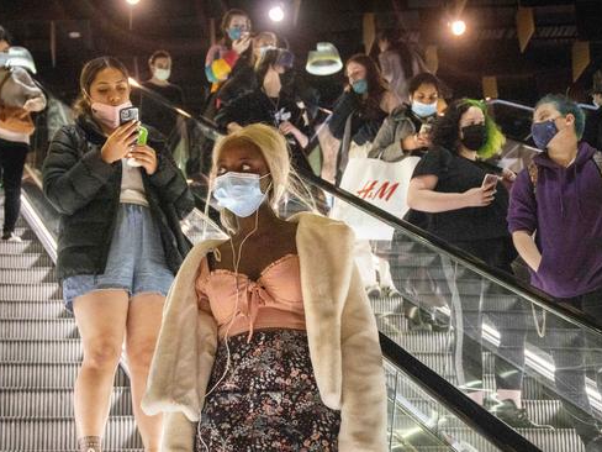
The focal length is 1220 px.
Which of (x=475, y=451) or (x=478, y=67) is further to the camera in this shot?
(x=478, y=67)

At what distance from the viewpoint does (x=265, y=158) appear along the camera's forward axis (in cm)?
376

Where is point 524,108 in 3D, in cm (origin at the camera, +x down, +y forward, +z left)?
(-115, 1196, -219)

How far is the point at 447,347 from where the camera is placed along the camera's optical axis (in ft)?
20.9

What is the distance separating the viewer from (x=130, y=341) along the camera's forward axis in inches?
188

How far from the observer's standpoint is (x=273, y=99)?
866 cm

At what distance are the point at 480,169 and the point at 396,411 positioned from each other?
2.55 m

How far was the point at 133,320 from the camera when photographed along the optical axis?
476 cm

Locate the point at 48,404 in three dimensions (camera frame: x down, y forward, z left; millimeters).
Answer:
(873, 5928, 1234)

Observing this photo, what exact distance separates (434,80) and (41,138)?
4.02 metres

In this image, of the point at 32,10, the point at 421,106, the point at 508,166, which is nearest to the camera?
the point at 421,106

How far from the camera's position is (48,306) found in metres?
7.24

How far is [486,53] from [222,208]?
15.4 m

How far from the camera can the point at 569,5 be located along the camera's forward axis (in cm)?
1826

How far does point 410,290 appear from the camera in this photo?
6.97m

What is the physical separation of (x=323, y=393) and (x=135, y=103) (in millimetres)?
7302

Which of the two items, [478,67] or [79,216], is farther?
[478,67]

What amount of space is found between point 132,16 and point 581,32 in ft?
22.4

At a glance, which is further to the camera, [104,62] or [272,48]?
[272,48]

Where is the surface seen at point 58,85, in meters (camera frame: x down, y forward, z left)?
(-2.25, 19.51, 3.90)

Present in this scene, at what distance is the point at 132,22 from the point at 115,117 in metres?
14.4

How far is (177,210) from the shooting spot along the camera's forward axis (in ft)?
17.0

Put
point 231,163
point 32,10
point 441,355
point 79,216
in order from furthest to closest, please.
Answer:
point 32,10 > point 441,355 > point 79,216 > point 231,163
